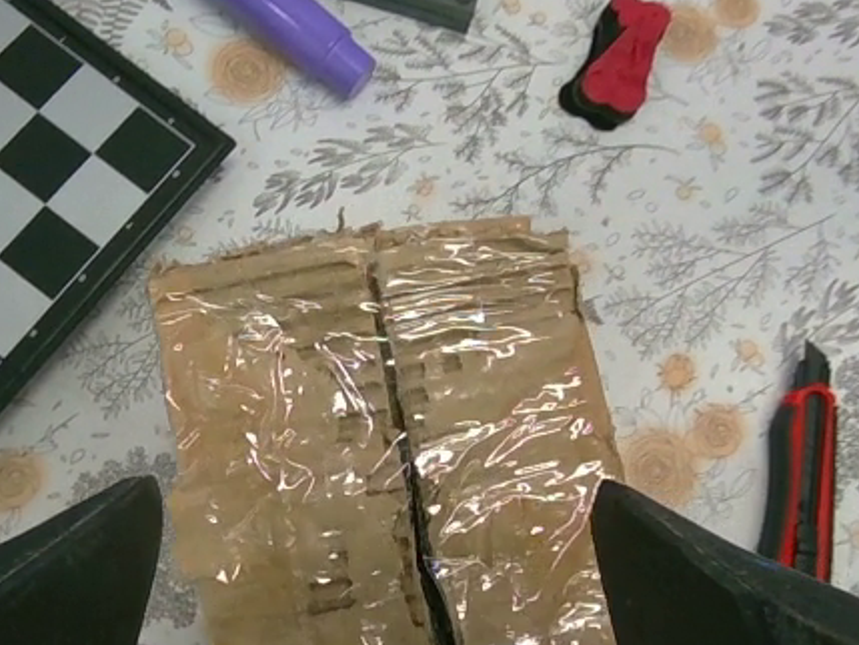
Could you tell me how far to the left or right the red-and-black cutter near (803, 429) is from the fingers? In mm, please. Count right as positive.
+225

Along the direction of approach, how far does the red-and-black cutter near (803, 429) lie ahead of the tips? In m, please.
0.177

